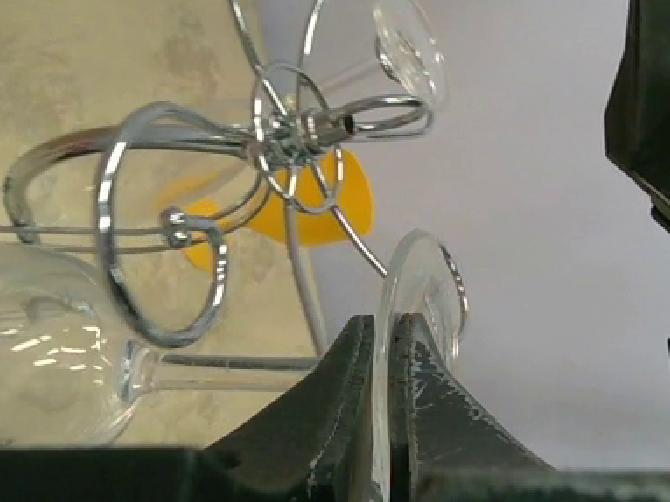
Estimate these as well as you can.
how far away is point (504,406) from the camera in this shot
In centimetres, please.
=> Roughly 79.0 centimetres.
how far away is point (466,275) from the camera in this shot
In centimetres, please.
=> Roughly 79.8 centimetres.
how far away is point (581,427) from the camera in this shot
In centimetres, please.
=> Roughly 74.9 centimetres.
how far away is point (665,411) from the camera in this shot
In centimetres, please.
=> Roughly 70.3 centimetres.
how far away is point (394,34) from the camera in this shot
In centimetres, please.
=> Roughly 32.4 centimetres.
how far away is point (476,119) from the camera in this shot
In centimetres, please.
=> Roughly 77.7 centimetres.
